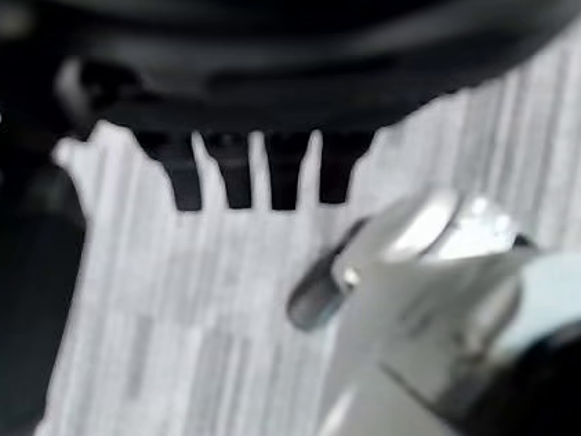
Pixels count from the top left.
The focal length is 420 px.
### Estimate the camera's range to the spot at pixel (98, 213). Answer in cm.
~56.6 centimeters

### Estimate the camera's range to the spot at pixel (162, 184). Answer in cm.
~56.2 centimeters

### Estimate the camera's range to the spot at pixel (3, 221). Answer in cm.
~5.9 centimeters

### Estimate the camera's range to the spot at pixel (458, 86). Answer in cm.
~6.5 centimeters

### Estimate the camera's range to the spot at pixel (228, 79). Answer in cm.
~5.9 centimeters

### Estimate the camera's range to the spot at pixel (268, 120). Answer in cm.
~7.4 centimeters

